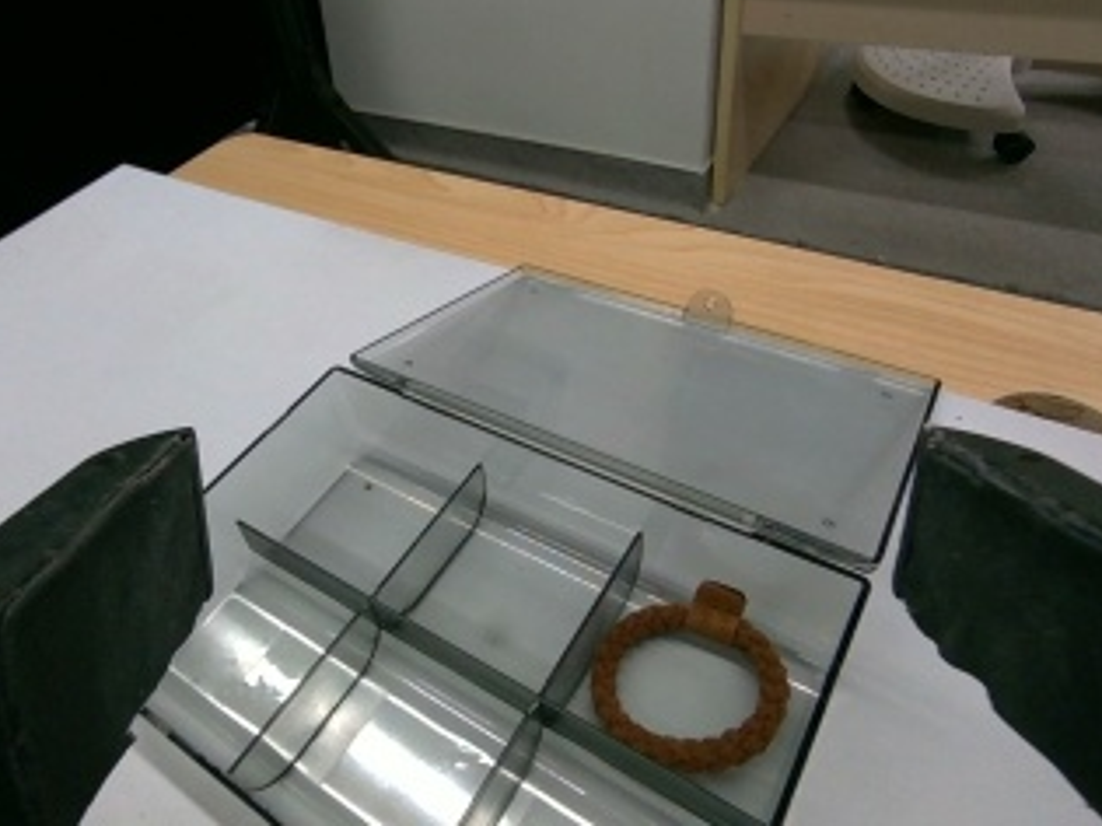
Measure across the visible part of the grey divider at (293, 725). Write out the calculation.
Physical span: about 5.7 cm
Endpoints: (245, 785), (376, 626)
Span in pixels = sqrt((376 - 245)^2 + (785 - 626)^2) = 206 px
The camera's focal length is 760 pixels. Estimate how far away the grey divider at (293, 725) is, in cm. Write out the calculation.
Depth = focal length * physical span / span in pixels = 760 * 5.7 / 206 = 21.0 cm
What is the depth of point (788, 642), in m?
0.22
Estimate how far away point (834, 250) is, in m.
1.37
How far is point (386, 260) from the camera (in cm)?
39.9
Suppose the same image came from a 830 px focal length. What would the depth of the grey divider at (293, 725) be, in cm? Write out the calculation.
Depth = focal length * physical span / span in pixels = 830 * 5.7 / 206 = 23.0 cm
